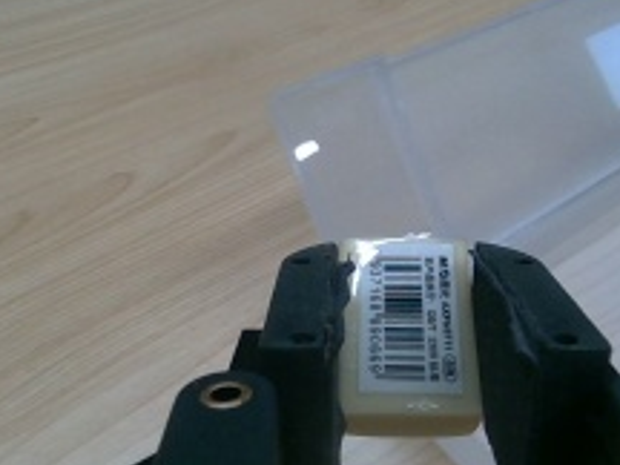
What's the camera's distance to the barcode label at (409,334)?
approximately 3.5 inches

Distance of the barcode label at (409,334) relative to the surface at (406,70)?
approximately 5.3 inches

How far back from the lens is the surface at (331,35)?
approximately 13.8 inches

